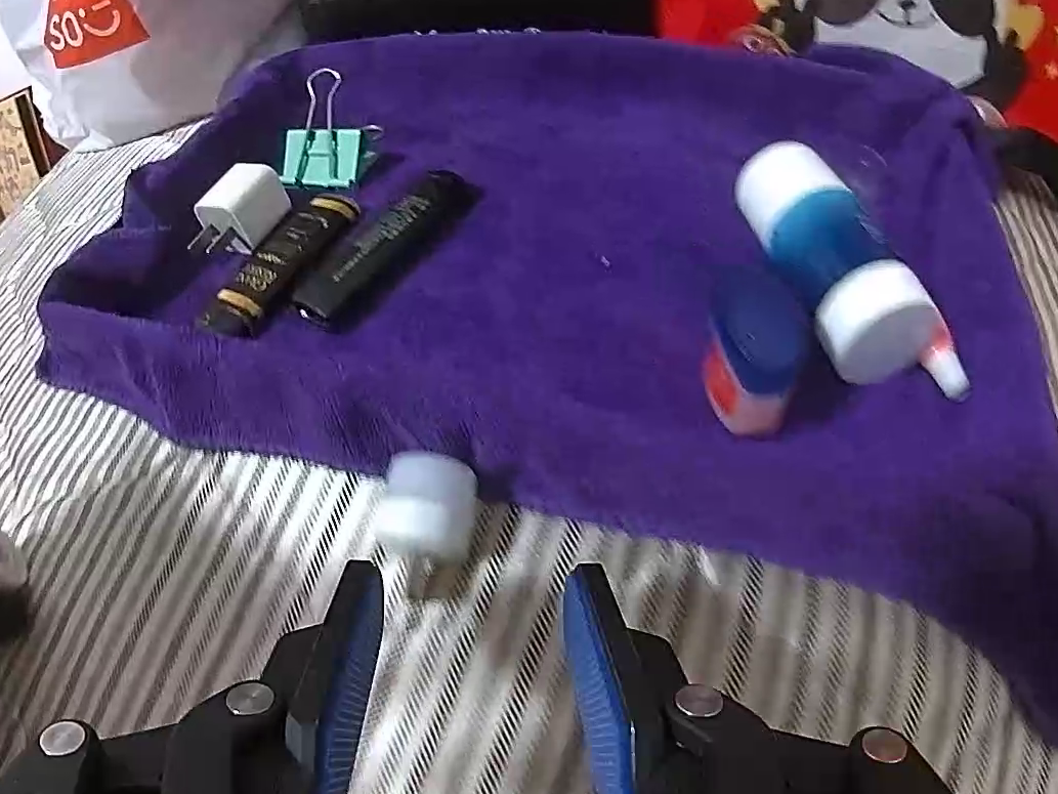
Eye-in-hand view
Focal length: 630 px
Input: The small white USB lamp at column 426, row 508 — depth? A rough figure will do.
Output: Roughly 6 in
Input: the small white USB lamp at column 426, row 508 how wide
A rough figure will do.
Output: Roughly 1 in
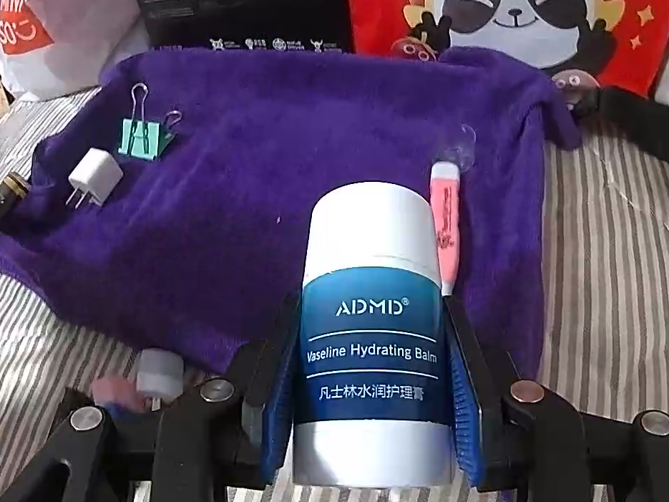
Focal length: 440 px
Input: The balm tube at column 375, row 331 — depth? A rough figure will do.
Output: Roughly 3 in
